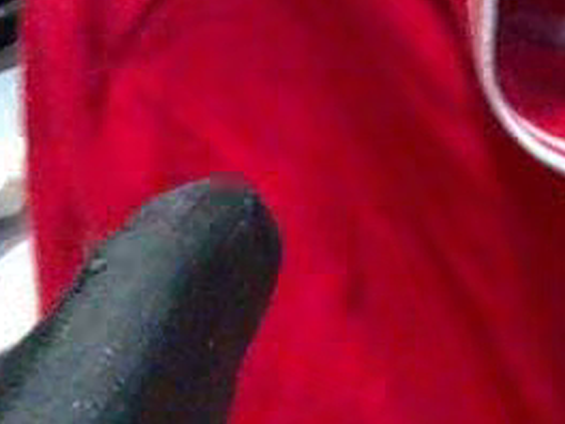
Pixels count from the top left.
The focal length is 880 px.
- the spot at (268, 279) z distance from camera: 9.8 cm
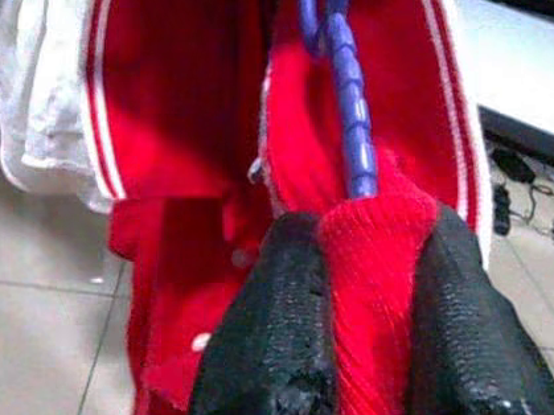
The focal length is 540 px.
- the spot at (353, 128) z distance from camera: 9.7 cm
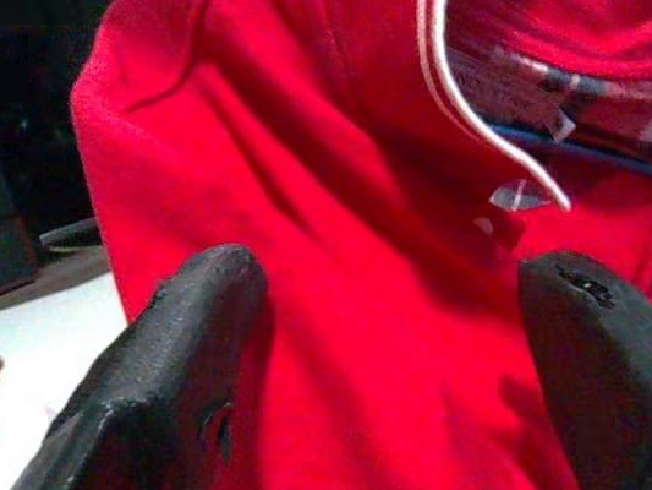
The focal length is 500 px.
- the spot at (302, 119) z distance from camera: 12.8 cm
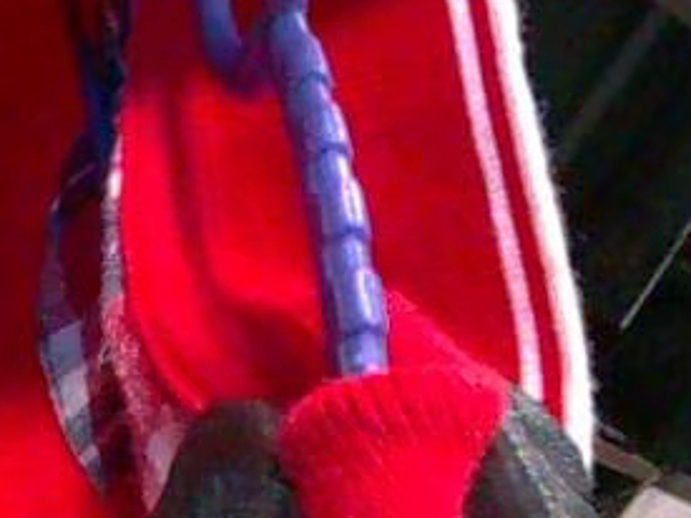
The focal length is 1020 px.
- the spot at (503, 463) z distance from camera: 7.0 cm
